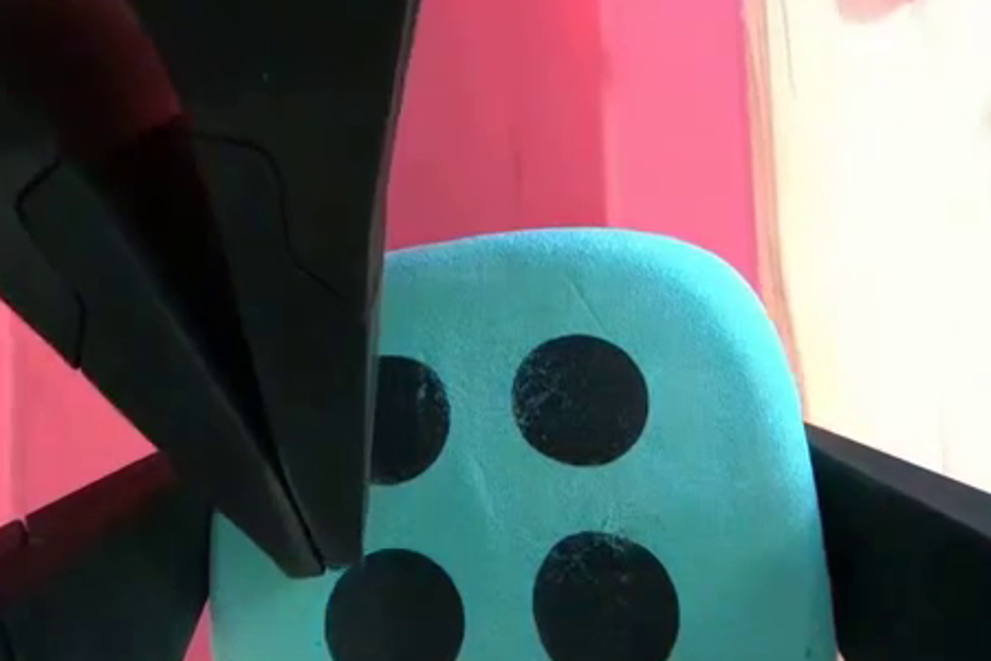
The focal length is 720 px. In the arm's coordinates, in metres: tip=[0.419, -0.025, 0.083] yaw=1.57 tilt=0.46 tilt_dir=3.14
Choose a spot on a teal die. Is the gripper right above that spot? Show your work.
Teal die: pixel (516, 525)
Spot straight below the gripper: (517, 464)
Offset right in the picture ≈ -0.003 m
Offset up in the picture ≈ -0.005 m
Picture right, in the arm's axes = (cos(yaw), sin(yaw)) = (cos(1.57), sin(1.57)) = (0.001, 1.000)
Picture up, in the arm's axes = (-sin(yaw), cos(yaw)) = (-1.000, 0.001)
Move = offset right * picture right + offset up * picture up = -0.003 * (0.001, 1.000) + (-0.005) * (-1.000, 0.001) = (0.005, -0.003) m
Target = tip + move = (0.419, -0.025) + (0.005, -0.003) = (0.424, -0.028) m
Length of the move = sqrt(0.005^2 + (-0.003)^2) = 0.006 m
Lined up (within 0.02 m)? 0.006 < 0.02, so yes
